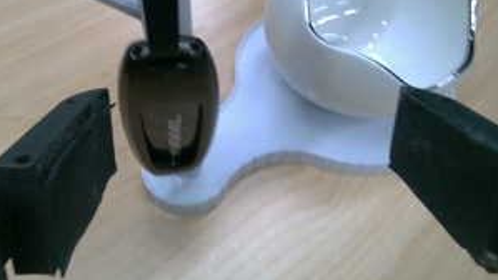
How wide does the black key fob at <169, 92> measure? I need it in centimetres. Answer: around 4.2 cm
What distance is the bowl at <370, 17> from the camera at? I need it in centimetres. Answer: around 28.7 cm
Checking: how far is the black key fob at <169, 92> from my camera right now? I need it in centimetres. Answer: around 14.4 cm
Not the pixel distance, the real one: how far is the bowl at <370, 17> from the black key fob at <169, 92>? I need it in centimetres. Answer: around 20.9 cm
